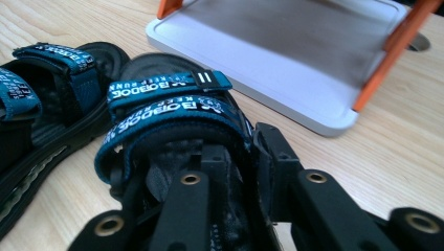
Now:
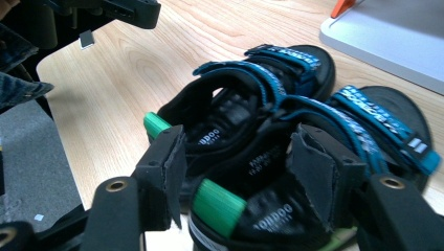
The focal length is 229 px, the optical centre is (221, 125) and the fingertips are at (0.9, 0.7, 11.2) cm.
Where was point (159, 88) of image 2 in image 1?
out of view
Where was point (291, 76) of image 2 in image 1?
[62, 76]
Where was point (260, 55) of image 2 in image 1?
[27, 55]
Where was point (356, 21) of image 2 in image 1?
[183, 24]
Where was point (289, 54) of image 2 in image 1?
[55, 52]
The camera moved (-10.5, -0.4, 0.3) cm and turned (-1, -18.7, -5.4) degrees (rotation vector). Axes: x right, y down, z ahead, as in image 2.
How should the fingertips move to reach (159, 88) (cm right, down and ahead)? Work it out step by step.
Same point in image 1: out of view, so can't triangulate
Estimated depth ≈ 27.5 cm
Right of the camera = (x − centre x) × depth / focal length = (159 − 221) × 27.5 / 229 = -7.4 cm
Down from the camera = (y − centre y) × depth / focal length = (88 − 125) × 27.5 / 229 = -4.4 cm
From the fingertips = (right, down, depth) − fingertips = (-7.4, -4.4, 27.5) − (0.9, 0.7, 11.2) = (-8.3, -5.1, 16.3) cm
If I closed now, would that point be between the fingertips? no
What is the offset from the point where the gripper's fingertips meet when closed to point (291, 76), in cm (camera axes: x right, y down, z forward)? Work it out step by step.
Same point in image 1: (62, 76)
Lens distortion: small
With the camera's turn undone = (62, 76) rotated by (1, 18.7, 5.4) degrees = (159, 70)
Disparity in x = 159 − 291 = -132 px
Pixels from centre = 159 − 221 = -62 px
Depth = (focal length × move right − pixels from centre × move ahead) / disparity = (229 × (-10.5) − (-62) × 0.3) / (-132) = (-2404.5 − (-18.6)) / (-132) = -2385.9 / (-132) = 18.1 cm
Right of the camera = (x − centre x) × depth / focal length = (291 − 221) × 18.1 / 229 = 5.5 cm
Down from the camera = (y − centre y) × depth / focal length = (76 − 125) × 18.1 / 229 = -3.9 cm
From the fingertips = (right, down, depth) − fingertips = (5.5, -3.9, 18.1) − (0.9, 0.7, 11.2) = (4.6, -4.6, 6.9) cm
If I closed now, would that point be between the fingertips? no
